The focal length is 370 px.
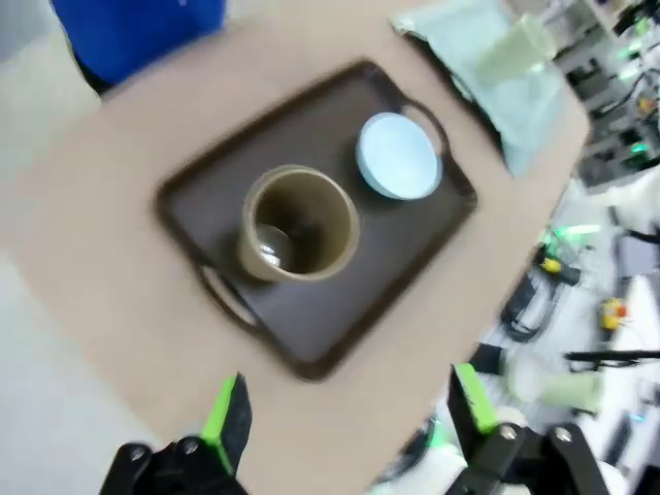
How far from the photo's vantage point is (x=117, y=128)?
15.26 inches

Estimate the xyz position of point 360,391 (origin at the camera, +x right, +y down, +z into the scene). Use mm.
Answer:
(40, 175, 453)

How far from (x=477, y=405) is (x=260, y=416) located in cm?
35.6

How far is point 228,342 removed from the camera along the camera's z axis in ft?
1.327

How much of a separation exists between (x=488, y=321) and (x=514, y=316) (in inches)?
9.96

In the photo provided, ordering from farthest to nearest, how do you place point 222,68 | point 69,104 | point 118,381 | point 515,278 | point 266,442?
point 69,104 → point 515,278 → point 222,68 → point 266,442 → point 118,381

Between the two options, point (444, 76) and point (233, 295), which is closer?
point (233, 295)

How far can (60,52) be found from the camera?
3.679ft

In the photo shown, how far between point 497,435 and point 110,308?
1.300 feet

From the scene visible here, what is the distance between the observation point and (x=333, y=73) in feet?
1.582

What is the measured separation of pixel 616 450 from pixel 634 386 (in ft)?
0.766

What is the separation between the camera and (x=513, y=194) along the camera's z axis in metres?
0.622

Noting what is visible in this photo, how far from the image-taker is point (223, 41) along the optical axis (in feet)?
1.493

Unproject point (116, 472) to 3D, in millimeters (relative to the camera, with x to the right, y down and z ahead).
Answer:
(-58, 60, 78)

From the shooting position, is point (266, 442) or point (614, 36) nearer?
point (266, 442)

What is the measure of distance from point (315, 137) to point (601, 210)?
2.587 feet

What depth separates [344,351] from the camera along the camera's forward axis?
1.421 ft

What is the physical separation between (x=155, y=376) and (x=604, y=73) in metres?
2.459

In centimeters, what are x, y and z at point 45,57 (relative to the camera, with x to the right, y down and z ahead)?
(-120.3, -83.8, 109.2)

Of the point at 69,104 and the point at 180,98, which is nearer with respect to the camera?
the point at 180,98

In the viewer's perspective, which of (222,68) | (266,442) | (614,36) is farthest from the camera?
(614,36)

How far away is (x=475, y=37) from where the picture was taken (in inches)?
26.08

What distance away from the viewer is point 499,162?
62.3 centimetres
